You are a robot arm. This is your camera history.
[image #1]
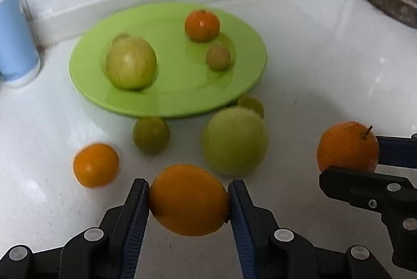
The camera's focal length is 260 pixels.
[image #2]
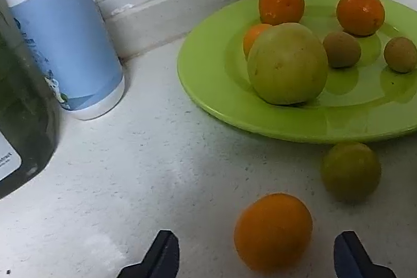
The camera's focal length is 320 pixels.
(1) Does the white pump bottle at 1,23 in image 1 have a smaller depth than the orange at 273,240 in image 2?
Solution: no
